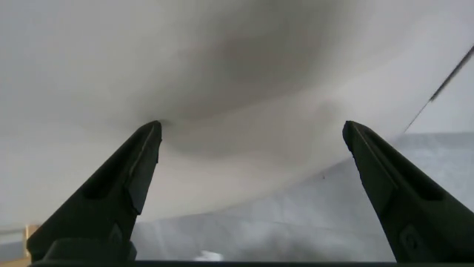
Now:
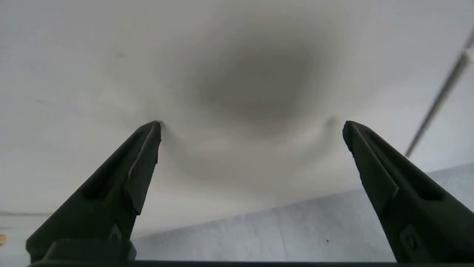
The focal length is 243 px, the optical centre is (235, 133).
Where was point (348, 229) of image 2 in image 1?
[348, 167]
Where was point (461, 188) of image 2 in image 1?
[467, 152]
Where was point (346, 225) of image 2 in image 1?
[347, 163]
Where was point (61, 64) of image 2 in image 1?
out of view
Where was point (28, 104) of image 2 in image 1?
out of view
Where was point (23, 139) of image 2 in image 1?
out of view
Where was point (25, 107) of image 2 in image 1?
out of view
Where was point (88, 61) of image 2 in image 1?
out of view
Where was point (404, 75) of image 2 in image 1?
out of view
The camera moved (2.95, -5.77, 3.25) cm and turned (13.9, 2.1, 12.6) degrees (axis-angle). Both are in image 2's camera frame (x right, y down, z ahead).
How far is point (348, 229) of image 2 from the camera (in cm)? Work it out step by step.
Match in image 1: (348, 167)
Lens distortion: small
Corrected for the turn = (348, 167) rotated by (-13.9, -2.1, -12.6) degrees = (354, 202)
Shift in y = 202 - 229 = -27 px
Pixels from centre = 202 - 133 = 69 px
Depth = (focal length * move down - pixels from centre * move ahead) / shift = (243 * (-5.77) - 69 * 3.25) / (-27) = (-1402.11 - 224.25) / (-27) = -1626.36 / (-27) = 60.2 cm
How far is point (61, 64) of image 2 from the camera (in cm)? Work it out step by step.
Match in image 1: out of view, so can't triangulate
Depth ≈ 9.3 cm
